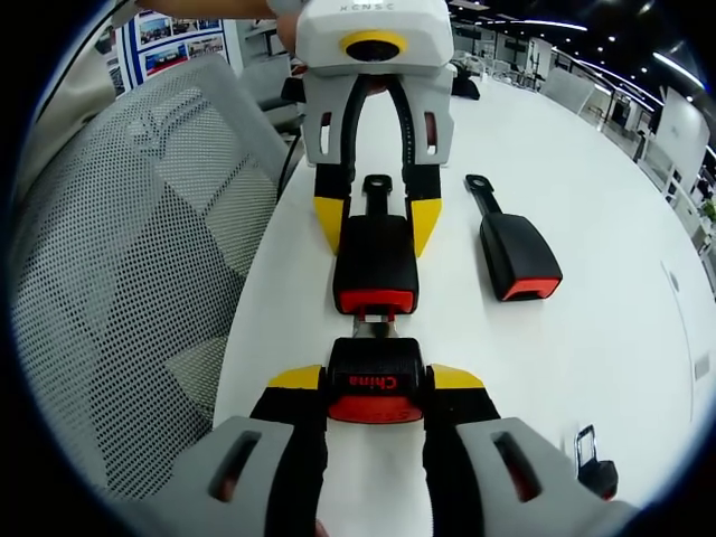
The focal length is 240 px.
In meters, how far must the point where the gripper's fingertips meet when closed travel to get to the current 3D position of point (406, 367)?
0.03

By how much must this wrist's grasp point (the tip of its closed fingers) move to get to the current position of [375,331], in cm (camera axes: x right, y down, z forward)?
(0.1, -2.3, 0.9)

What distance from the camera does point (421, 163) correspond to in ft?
0.46

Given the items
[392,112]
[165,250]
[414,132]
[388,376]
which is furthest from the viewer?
[392,112]

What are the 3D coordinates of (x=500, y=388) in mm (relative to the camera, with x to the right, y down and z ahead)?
(85, 78, 117)

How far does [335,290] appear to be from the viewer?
13.7 cm

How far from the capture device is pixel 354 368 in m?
0.11

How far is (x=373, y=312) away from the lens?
14.1 cm

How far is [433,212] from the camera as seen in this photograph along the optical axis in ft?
0.50

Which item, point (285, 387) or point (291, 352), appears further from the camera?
point (291, 352)

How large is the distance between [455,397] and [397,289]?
6.9cm

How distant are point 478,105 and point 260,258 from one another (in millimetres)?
628

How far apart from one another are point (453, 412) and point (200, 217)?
0.27 m

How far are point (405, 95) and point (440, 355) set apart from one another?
162mm

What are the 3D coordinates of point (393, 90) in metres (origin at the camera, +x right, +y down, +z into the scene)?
(0.017, -0.112, 0.120)

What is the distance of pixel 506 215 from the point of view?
0.559ft

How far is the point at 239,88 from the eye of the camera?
0.19 meters

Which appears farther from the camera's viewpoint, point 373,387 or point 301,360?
point 301,360

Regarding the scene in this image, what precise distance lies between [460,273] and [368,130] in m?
0.29

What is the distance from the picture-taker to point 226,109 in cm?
19.6

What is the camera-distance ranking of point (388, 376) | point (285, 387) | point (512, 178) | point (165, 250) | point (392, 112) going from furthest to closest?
1. point (392, 112)
2. point (512, 178)
3. point (165, 250)
4. point (388, 376)
5. point (285, 387)

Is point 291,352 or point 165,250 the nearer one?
point 291,352

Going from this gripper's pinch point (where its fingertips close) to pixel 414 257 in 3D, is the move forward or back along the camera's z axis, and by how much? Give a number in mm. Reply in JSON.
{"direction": "forward", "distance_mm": 23}

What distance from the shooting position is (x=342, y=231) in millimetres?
163

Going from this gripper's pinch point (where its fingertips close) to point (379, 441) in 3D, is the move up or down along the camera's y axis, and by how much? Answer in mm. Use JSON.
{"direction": "down", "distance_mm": 36}

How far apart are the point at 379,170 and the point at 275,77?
2029 mm

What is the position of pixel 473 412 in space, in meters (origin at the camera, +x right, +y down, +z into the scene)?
(0.037, 0.051, 0.065)
